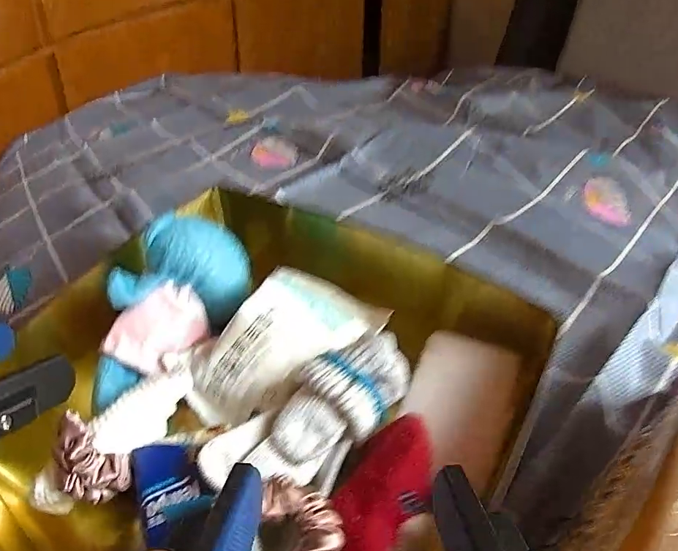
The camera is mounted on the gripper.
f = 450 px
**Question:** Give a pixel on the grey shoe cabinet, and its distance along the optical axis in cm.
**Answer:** There isn't a grey shoe cabinet in this view.

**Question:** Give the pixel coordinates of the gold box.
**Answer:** (347, 233)

